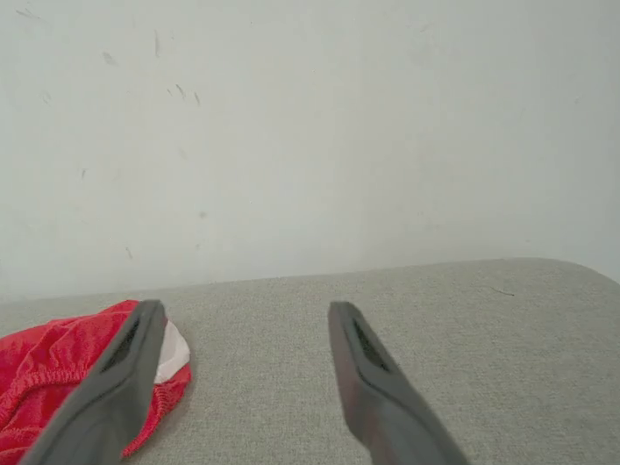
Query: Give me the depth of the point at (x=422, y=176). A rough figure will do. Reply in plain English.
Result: The z-distance from the camera to the point at (x=422, y=176) is 23 inches.
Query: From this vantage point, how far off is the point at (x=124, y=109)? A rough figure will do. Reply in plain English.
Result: The camera depth at the point at (x=124, y=109) is 21 inches.
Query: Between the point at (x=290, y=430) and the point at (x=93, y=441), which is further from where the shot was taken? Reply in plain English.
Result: Of the point at (x=93, y=441) and the point at (x=290, y=430), the one farther from the camera is the point at (x=290, y=430).
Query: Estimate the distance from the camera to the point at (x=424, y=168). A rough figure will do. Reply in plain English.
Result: The point at (x=424, y=168) appears at a camera distance of 23 inches.
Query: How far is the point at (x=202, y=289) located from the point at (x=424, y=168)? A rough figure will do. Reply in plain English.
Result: The segment joining the point at (x=202, y=289) and the point at (x=424, y=168) has a length of 12 inches.
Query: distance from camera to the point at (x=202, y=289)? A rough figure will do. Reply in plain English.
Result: The z-distance from the camera to the point at (x=202, y=289) is 19 inches.
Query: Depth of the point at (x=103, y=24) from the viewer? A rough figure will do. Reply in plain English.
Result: Seen from the camera, the point at (x=103, y=24) lies at a depth of 19 inches.
